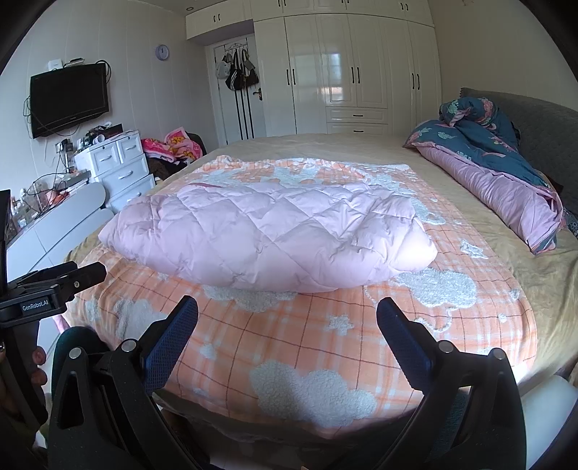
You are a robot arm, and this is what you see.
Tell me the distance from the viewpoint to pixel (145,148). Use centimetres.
155.2 centimetres
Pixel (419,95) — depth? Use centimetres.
200.1 centimetres
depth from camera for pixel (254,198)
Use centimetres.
36.7 centimetres
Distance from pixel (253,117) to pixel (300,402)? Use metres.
3.543 metres
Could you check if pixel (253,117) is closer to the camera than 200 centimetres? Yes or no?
no
